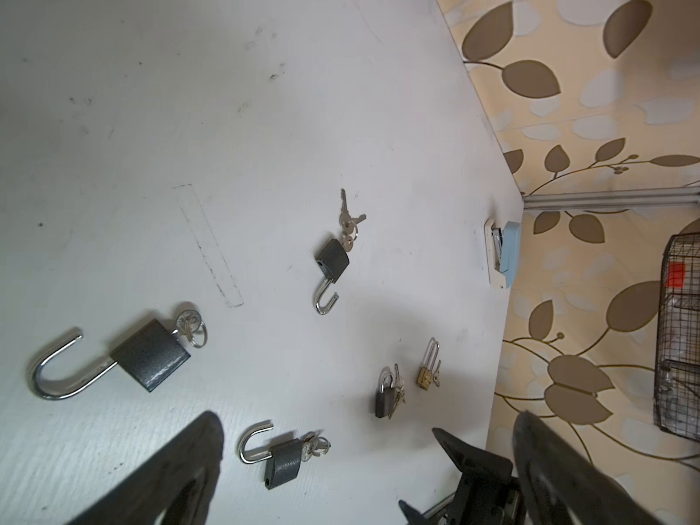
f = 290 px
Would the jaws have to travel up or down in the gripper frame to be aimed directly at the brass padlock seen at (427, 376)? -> down
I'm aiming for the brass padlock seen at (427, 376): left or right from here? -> right
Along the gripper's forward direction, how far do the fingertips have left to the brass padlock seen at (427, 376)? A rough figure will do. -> roughly 11 in
